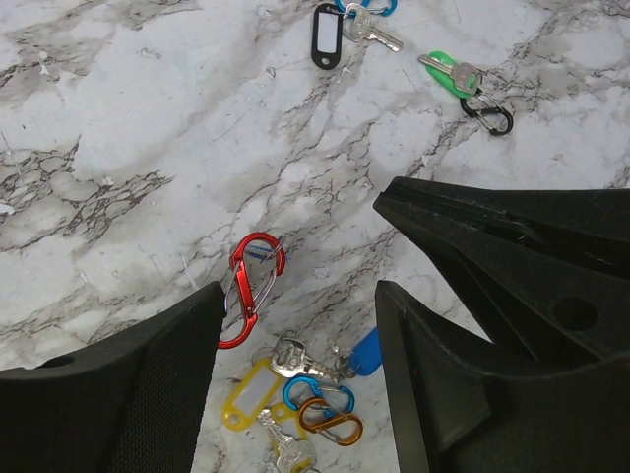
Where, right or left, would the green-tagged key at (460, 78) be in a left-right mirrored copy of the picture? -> left
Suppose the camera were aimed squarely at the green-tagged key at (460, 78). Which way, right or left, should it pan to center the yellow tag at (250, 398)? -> left
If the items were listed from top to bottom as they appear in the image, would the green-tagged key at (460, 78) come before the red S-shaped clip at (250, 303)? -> yes
